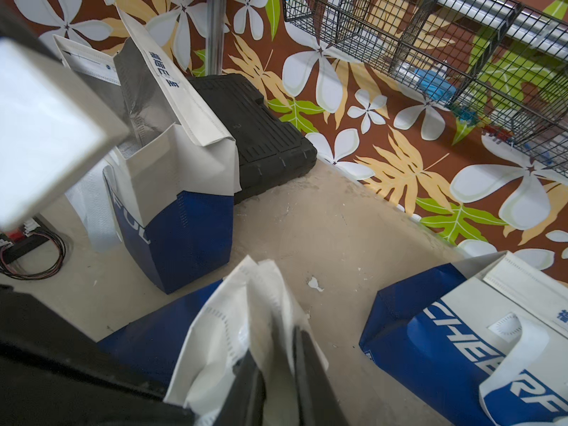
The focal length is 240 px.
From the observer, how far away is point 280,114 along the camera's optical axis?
29.03 inches

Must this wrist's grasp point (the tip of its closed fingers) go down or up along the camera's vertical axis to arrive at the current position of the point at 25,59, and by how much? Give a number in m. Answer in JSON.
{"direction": "up", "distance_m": 0.075}

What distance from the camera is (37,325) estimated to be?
7.6 centimetres

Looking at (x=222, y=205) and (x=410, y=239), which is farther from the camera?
(x=410, y=239)

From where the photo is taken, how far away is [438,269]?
333mm

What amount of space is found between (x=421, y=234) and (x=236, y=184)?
541mm

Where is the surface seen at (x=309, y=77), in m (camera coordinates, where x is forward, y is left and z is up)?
(0.629, -0.066, 0.333)

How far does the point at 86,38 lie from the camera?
45.4cm

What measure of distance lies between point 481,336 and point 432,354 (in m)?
0.07

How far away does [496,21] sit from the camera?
39.3cm

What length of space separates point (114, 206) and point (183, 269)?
0.12 meters

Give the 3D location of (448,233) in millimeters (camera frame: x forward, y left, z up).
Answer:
(652, -436, -51)

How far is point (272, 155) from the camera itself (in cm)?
52.1

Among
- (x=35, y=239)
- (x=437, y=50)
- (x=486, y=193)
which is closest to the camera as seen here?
(x=35, y=239)

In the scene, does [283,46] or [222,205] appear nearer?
[222,205]

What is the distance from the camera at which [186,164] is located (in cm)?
23.0

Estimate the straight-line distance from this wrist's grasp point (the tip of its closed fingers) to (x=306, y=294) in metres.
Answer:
0.36

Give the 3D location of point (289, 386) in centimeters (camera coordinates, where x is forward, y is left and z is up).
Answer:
(6.9, -0.1, -4.6)

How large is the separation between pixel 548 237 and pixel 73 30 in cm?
103.8

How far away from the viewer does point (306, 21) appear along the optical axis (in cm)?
55.3

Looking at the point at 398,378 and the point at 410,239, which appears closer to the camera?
the point at 398,378

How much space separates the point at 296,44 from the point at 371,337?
633 millimetres

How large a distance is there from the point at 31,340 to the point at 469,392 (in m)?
0.41

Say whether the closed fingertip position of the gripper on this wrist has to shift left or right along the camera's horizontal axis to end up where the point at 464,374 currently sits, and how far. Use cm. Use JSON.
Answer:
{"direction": "right", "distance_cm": 21.6}

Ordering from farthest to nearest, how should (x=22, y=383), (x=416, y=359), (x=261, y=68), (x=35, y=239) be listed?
(x=261, y=68), (x=35, y=239), (x=416, y=359), (x=22, y=383)

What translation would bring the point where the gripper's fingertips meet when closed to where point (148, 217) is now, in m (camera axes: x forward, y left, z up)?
(0.137, 0.132, 0.046)

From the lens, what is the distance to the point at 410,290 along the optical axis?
0.38m
